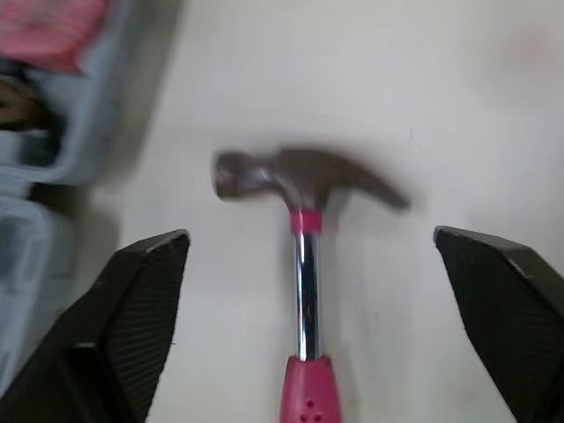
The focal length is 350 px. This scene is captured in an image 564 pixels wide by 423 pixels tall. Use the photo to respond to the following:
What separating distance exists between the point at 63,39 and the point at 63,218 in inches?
3.04

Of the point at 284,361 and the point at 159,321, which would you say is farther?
the point at 284,361

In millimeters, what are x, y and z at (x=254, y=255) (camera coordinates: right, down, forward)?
(-12, 17, 136)

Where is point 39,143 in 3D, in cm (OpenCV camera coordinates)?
(-10.6, -3.0, 14.8)

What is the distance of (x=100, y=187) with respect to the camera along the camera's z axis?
15.0 cm

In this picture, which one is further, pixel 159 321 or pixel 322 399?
pixel 322 399

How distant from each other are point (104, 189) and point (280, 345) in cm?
10.0

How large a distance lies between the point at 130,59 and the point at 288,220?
10.3 centimetres

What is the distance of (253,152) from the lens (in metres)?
0.144

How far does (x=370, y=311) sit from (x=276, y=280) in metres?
0.037

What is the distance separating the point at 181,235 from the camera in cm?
9.4

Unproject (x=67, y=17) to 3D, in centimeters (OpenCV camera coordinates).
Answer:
(-9.4, -8.5, 14.8)

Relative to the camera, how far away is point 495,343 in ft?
0.243

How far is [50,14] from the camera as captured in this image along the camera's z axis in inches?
5.96

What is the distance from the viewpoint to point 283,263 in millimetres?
134

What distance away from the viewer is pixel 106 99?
0.482ft

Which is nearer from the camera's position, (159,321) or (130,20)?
(159,321)

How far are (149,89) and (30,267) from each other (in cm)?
9.0

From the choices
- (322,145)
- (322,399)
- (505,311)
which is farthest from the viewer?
(322,145)

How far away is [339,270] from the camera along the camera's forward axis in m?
0.130

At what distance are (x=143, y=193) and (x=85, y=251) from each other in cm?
3.4

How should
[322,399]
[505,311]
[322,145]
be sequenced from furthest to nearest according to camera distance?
1. [322,145]
2. [322,399]
3. [505,311]

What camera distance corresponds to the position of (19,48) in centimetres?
15.4
